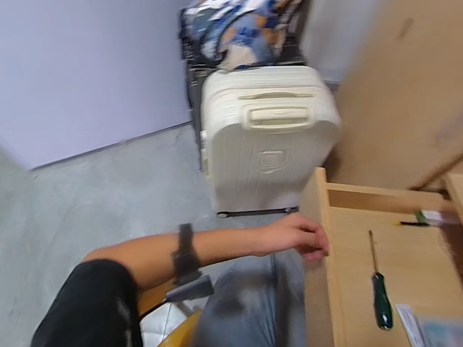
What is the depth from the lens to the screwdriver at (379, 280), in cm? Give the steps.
Edges: (369, 230), (386, 330)
Real size across the view: about 21.0 cm
Apparent size = sqrt((386 - 369)^2 + (330 - 230)^2) = 101 px
Focal length: about 250 px
Distance = focal length * real size / apparent size = 250 * 21.0 / 101 = 52.0 cm
